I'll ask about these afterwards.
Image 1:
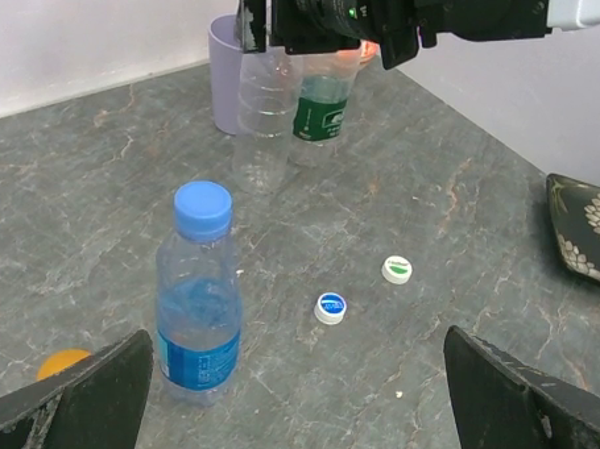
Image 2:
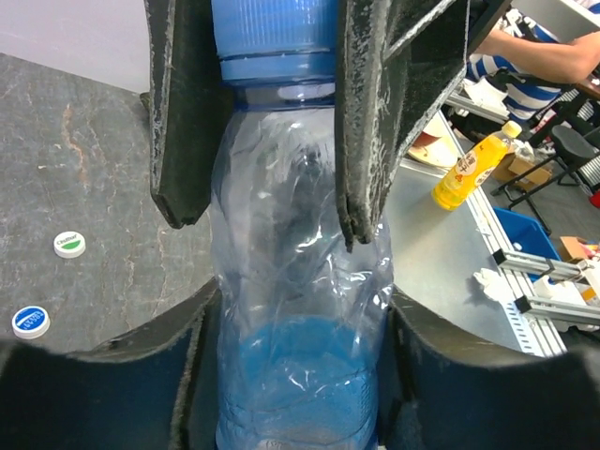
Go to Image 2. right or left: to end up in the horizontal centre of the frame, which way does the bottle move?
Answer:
left
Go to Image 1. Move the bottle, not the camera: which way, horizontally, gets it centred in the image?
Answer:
right
